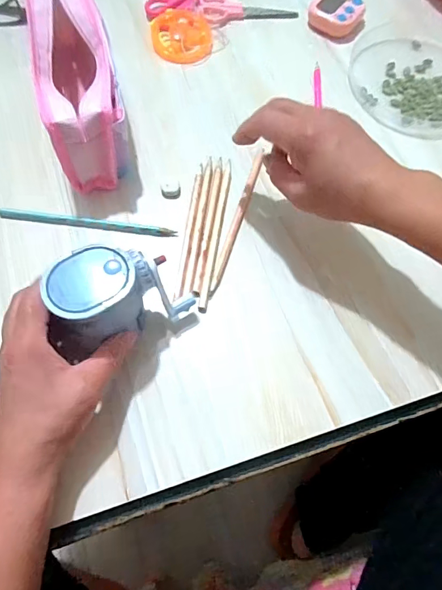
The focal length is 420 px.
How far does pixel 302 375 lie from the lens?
1.112 feet

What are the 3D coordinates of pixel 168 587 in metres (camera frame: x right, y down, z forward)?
(-0.085, 0.471, 0.675)

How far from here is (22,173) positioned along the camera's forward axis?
0.406 m

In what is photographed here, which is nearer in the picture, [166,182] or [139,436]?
[139,436]

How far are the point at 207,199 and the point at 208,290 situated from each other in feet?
0.306

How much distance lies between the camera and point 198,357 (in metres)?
0.342

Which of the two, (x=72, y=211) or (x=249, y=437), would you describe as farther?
(x=72, y=211)

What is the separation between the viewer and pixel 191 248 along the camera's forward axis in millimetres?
374

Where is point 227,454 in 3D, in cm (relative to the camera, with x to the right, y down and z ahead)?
(0.5, 11.9, 31.3)

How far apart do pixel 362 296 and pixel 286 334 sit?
0.077 metres

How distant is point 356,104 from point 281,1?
18.5 cm

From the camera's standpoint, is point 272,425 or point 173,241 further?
point 173,241

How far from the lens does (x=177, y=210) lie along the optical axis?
39.3 centimetres

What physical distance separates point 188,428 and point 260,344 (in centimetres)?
8.8

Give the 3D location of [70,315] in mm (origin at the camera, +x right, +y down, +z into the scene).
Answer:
(-94, 13, 264)

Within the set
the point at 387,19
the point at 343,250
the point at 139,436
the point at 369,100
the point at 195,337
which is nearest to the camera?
the point at 139,436

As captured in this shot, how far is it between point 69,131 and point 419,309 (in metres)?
0.325

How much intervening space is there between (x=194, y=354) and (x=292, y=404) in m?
0.088

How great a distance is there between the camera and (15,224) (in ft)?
1.247

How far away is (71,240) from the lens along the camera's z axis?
0.378m

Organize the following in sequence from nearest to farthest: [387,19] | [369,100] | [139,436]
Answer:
[139,436] → [369,100] → [387,19]

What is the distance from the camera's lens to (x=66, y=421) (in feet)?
0.869

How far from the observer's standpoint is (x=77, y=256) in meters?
0.283
